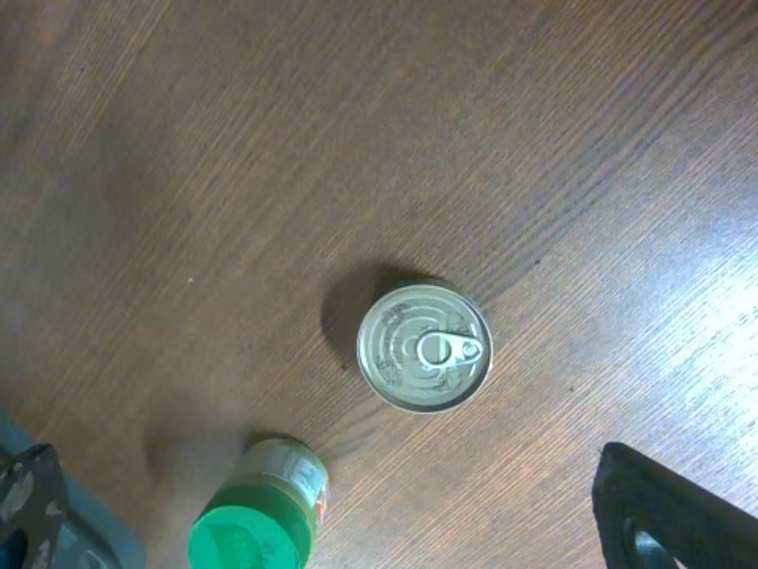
Prompt: Turning the picture 90 degrees anticlockwise into portrait, which half would hold the green-lidded jar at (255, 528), the bottom or top?
A. top B. bottom
Response: B

Prompt: Which way does the green-lidded jar travel if it's shoved outward, away from the photo's middle, left or right?
A. left B. right
Response: A

